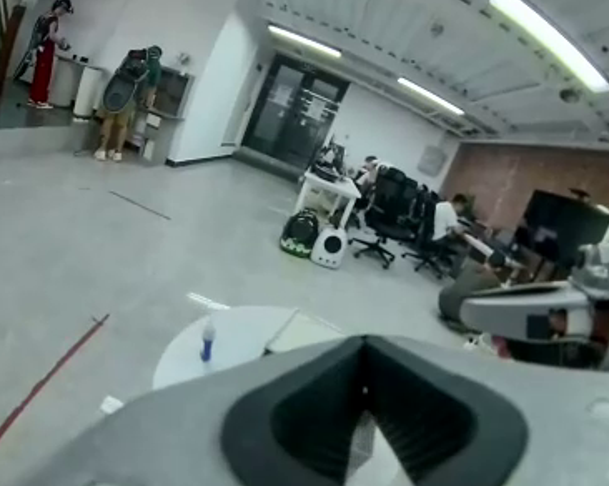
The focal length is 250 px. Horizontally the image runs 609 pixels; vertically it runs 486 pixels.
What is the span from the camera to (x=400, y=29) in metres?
2.288

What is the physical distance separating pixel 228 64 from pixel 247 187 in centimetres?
190.5

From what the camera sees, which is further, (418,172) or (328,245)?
(418,172)

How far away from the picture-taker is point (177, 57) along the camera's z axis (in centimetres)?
270.8

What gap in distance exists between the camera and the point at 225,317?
0.600m

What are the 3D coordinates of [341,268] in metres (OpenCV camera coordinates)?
(0.375, 0.267, 2.535)

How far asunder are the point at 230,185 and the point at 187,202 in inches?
41.34

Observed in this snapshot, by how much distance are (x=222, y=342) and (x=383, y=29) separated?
371.5 cm

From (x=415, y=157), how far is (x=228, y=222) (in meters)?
3.776

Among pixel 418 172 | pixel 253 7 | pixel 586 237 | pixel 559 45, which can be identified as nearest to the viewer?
pixel 559 45

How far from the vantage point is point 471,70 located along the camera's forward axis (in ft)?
7.686

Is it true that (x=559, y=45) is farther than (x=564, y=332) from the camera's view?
Yes

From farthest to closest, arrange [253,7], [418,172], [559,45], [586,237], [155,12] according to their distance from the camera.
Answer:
[418,172], [253,7], [155,12], [586,237], [559,45]

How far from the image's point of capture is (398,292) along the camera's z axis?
245.5 cm

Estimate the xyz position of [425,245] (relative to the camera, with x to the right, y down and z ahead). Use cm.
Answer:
(165.4, 6.0, 320.8)

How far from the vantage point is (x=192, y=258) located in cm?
183.7

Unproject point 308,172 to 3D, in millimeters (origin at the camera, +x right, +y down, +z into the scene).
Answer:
(31, -722, 2510)

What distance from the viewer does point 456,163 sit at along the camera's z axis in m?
4.532

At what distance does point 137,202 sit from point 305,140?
136.72 inches

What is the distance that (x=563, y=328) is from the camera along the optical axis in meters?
0.112

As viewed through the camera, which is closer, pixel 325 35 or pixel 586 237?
pixel 586 237

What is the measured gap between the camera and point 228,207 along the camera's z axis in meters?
2.880

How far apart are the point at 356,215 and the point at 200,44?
337.7 cm
